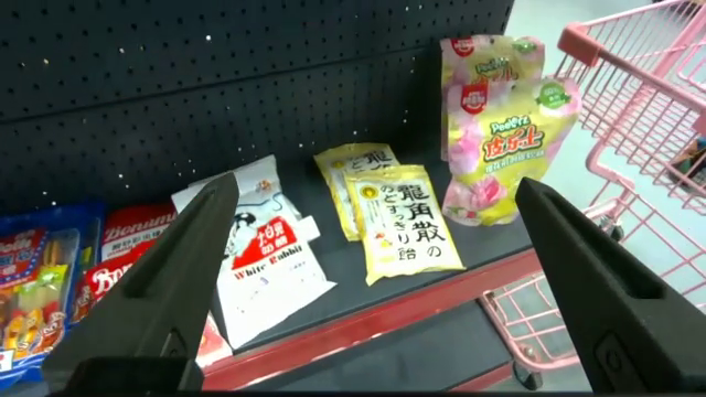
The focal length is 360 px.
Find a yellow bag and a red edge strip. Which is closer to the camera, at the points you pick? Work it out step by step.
Yellow bag: pixel (405, 236), depth ≈ 48.4 cm
Red edge strip: pixel (278, 357), depth ≈ 41.7 cm
Compare the depths: 41.7 < 48.4
Answer: red edge strip
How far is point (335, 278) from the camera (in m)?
0.466
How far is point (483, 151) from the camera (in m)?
0.458
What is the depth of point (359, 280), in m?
0.464
